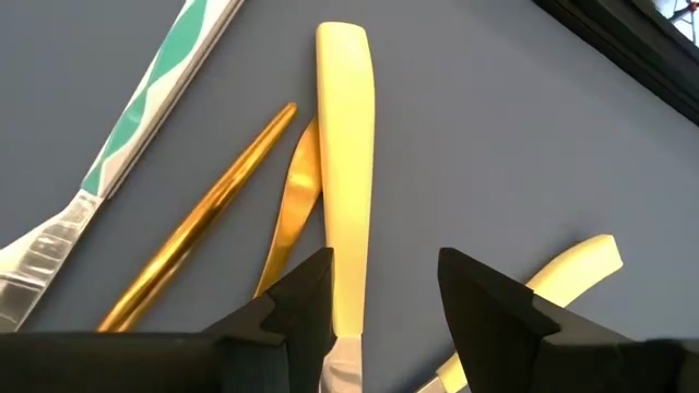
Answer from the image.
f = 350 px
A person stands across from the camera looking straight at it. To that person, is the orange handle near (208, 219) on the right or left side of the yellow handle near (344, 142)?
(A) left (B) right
B
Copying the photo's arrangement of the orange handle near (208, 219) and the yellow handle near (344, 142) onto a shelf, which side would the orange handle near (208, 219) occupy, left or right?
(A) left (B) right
A
